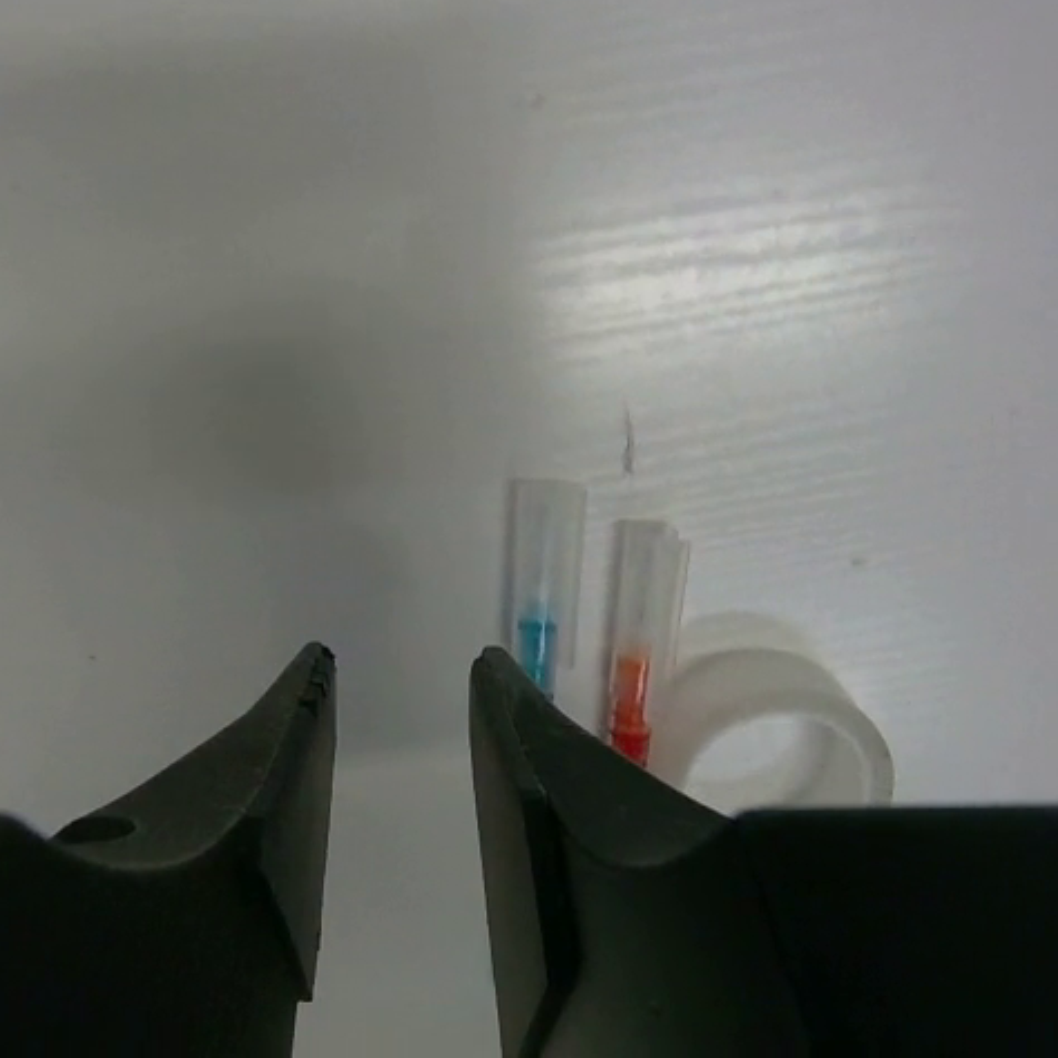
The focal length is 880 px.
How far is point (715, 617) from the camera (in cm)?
19.9
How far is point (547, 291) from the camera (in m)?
0.179
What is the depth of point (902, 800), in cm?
21.1
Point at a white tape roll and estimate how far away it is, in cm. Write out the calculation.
Location: (722, 690)
Opposite edges: (655, 734), (871, 723)
Apparent span = sqrt((871 - 655)^2 + (734 - 723)^2) = 216 px
Actual span: about 4.6 cm
Depth = focal length * actual span / apparent span = 880 * 4.6 / 216 = 18.7 cm
